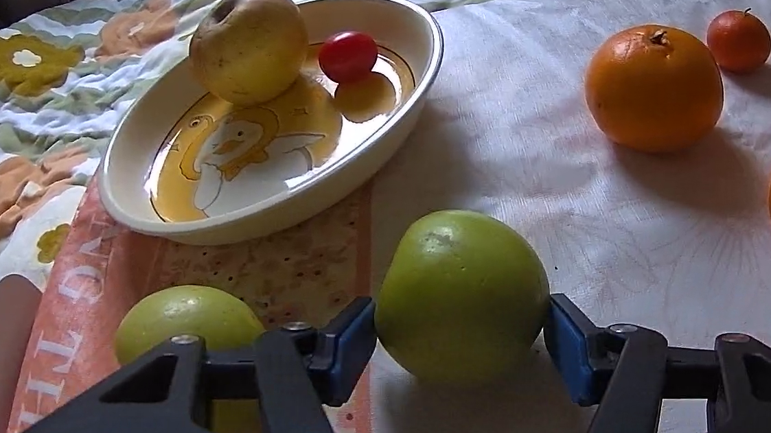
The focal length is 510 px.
If the arm reached for the image centre instead of the yellowish apple at (248, 50), which way would it be off from the yellowish apple at (248, 50), right or left? right
Tallying items from right to left across the image, does the yellowish apple at (248, 50) get tallied before the small red fruit at (740, 44)? no
Under the convention that brightness falls off with distance from the lens in a depth image, which object shows up more brightly, the smooth green apple at (462, 301) or the yellowish apple at (248, 50)? the smooth green apple
Suppose the small glossy red tomato at (347, 56) exactly fills one box and the yellowish apple at (248, 50) exactly fills another. Which box holds the yellowish apple at (248, 50), the bigger box or the smaller box? the bigger box
If crop_x is updated from the small red fruit at (740, 44)'s center x to the small glossy red tomato at (347, 56)'s center x, does the crop move toward the left or right? left
